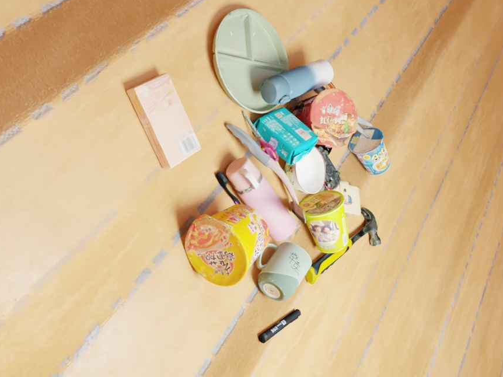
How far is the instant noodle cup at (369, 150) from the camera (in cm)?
148.0
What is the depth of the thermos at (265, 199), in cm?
112.3
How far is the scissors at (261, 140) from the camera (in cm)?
115.2
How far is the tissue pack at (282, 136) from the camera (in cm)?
118.0
